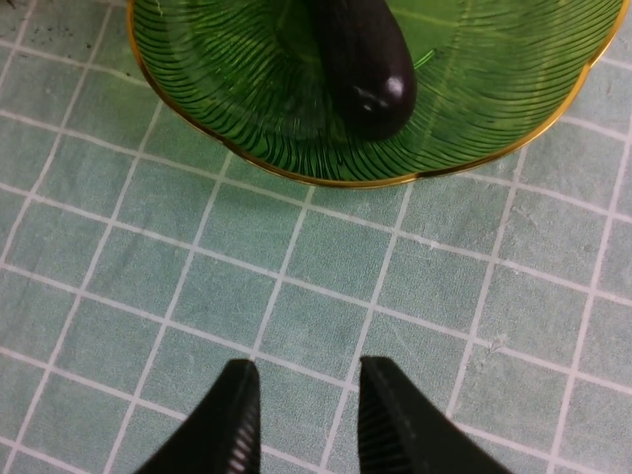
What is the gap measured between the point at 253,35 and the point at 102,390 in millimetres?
204

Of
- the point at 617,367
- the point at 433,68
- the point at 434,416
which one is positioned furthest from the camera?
the point at 433,68

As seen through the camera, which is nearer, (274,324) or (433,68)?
(274,324)

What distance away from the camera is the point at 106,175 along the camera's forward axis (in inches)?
12.42

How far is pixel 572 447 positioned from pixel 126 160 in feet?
0.839

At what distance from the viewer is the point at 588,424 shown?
0.266 m

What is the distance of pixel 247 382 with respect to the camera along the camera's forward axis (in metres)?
0.102

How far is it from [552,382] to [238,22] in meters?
0.245

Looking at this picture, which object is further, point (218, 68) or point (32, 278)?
point (218, 68)

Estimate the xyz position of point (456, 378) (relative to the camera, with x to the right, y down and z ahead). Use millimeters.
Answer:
(64, 64, 275)

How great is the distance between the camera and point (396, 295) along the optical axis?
0.289 metres

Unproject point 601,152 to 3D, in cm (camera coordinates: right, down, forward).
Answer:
(14.0, -4.2, 30.4)

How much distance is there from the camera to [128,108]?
32.5 centimetres

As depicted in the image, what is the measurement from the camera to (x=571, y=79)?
0.283m

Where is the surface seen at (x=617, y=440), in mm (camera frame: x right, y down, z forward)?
(130, 88, 263)

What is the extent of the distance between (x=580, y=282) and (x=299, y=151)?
0.149 m

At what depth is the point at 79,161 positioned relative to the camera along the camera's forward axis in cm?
31.8

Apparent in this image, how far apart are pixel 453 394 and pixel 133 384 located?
0.495 feet

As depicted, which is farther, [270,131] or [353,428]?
[270,131]

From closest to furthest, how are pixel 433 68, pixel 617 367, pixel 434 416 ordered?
pixel 434 416 → pixel 617 367 → pixel 433 68

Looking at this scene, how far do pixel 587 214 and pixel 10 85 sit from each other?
31.4cm

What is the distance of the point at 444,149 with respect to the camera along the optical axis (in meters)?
0.299

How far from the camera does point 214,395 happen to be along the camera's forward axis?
9.7 centimetres
